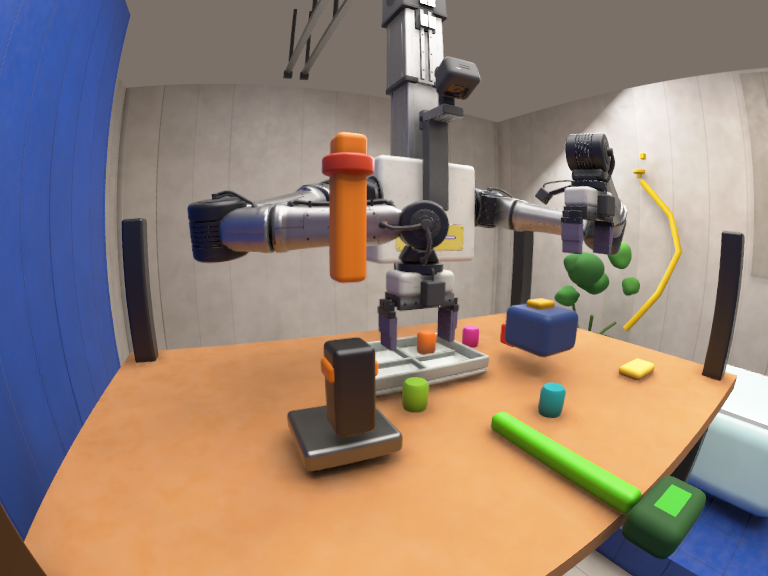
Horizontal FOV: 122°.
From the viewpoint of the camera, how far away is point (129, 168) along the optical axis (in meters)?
2.231

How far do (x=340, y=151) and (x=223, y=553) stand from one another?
42.1 cm

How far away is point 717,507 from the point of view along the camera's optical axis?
75.4cm

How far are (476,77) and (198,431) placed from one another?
0.901 m

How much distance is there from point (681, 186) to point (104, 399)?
3133 mm

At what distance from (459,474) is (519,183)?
354.8cm

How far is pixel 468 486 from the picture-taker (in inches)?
14.95

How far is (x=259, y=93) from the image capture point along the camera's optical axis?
8.428 feet

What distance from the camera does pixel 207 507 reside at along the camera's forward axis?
0.319 metres

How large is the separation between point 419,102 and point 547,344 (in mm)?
701

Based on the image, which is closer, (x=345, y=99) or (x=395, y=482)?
(x=395, y=482)

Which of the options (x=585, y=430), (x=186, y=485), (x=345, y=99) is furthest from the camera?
(x=345, y=99)

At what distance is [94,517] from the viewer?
0.251 metres

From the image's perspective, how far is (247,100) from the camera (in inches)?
100.00

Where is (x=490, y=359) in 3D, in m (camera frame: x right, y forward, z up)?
(0.251, 0.813, -0.169)

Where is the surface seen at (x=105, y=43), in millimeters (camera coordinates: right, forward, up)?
(-1231, 985, 1080)

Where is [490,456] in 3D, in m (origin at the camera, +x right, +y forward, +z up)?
(0.145, 0.439, -0.229)

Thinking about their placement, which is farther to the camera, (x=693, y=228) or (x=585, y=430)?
(x=693, y=228)

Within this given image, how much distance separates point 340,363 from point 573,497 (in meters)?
0.320

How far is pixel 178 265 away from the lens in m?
2.532

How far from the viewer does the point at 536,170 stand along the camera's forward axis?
125.87 inches

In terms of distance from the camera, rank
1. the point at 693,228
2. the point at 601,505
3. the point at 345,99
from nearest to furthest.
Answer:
the point at 601,505
the point at 693,228
the point at 345,99

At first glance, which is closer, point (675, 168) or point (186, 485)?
point (186, 485)
